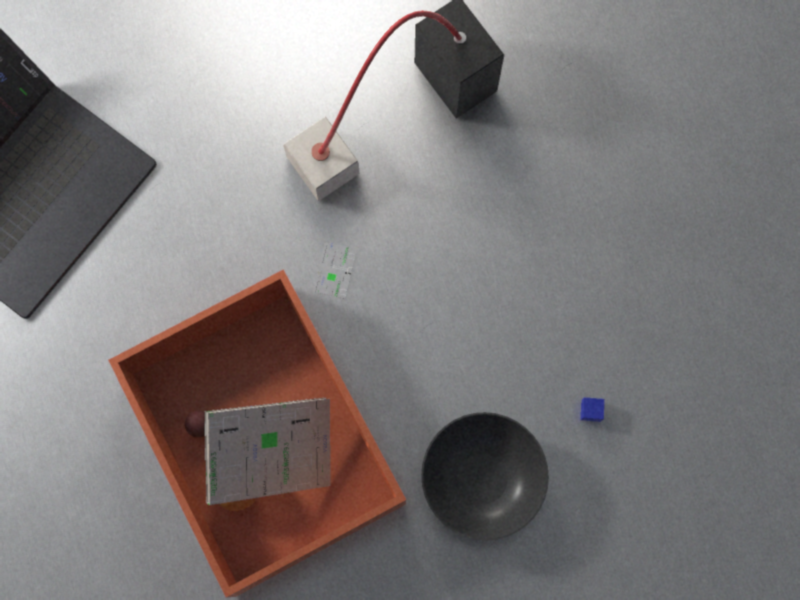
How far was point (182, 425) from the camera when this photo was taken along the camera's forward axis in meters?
2.085

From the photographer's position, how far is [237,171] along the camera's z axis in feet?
7.147

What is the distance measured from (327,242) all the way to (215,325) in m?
0.232

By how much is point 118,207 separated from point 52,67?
280 mm

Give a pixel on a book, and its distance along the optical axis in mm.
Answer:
(267, 450), 1986 mm

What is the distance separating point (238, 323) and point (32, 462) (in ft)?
1.286

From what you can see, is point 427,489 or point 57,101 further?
point 57,101

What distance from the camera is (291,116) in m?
2.199

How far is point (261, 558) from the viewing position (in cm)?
204.0

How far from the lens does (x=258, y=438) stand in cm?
197.6

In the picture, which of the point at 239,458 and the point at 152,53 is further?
the point at 152,53

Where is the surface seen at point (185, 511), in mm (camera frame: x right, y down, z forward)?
(-318, 314, 1940)

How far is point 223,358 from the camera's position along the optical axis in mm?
2108

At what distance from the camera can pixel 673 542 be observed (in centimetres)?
204.8

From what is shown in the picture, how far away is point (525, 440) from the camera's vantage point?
2039mm

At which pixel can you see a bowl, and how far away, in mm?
(485,476), 2066 mm

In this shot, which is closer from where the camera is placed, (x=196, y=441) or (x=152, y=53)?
(x=196, y=441)

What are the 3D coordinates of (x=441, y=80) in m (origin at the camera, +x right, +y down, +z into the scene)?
(0.068, -0.357, 2.129)

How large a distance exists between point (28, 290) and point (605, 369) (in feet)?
3.093
